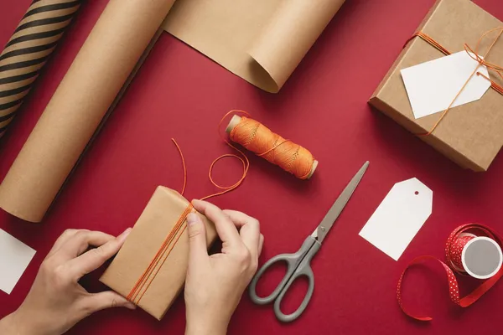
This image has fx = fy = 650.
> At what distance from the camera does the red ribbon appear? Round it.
31 in
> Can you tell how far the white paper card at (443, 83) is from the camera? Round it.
29 in
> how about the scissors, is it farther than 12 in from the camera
yes
